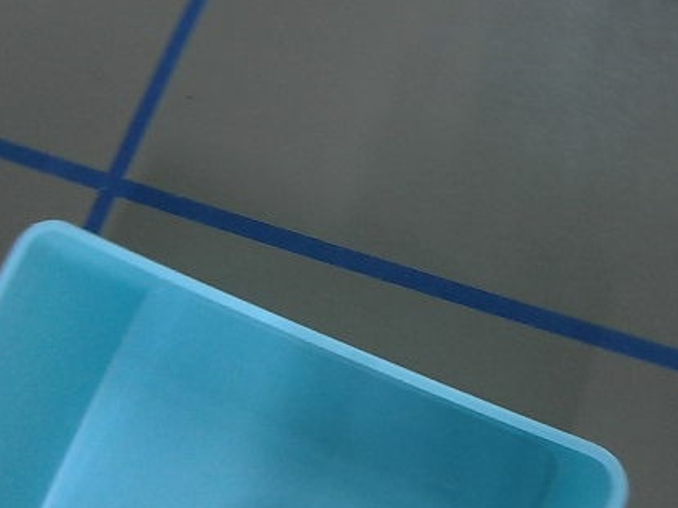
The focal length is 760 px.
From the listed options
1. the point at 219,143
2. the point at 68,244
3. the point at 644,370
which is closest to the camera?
the point at 68,244

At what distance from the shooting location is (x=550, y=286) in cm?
37.0

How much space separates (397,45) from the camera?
1.281 feet

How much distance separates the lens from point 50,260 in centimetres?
30.5

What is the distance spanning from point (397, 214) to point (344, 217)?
1.06 inches

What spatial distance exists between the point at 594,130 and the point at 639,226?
0.173 ft

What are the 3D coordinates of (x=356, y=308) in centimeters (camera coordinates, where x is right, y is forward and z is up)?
(0.9, 38.3, -2.7)

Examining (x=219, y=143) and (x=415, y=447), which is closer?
(x=415, y=447)

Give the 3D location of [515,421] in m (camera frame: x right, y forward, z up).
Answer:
(0.064, 0.275, -0.061)

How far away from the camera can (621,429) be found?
0.360m

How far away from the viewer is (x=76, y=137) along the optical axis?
41.2cm

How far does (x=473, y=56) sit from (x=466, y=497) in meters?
0.219

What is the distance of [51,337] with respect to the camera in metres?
0.330

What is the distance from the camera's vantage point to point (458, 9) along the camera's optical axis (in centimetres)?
38.7

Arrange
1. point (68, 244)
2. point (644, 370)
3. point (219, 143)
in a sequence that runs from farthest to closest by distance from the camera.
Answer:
point (219, 143), point (644, 370), point (68, 244)

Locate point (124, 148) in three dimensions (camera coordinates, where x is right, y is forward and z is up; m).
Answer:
(-0.112, 0.407, 0.056)

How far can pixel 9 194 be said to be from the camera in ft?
1.362

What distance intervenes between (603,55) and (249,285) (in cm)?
21.6

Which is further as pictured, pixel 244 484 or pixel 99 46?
pixel 99 46

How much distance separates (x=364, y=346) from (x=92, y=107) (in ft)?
0.628

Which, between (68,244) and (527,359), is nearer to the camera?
(68,244)

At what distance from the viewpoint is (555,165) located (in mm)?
374

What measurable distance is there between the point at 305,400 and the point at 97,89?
197mm
